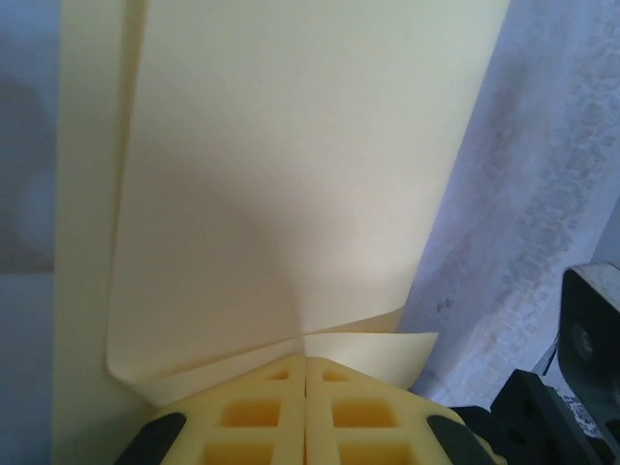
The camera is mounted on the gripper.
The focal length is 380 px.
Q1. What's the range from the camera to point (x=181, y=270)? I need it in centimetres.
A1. 6.4

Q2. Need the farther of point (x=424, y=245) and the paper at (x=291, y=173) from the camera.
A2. point (x=424, y=245)

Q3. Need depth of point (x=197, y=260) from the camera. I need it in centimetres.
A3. 6.6

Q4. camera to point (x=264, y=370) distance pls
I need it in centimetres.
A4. 8.1

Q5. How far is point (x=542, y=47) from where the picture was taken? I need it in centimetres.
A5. 13.3

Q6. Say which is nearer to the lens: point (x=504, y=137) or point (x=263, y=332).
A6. point (x=263, y=332)

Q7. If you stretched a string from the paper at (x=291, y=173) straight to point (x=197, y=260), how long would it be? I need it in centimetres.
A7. 2.4

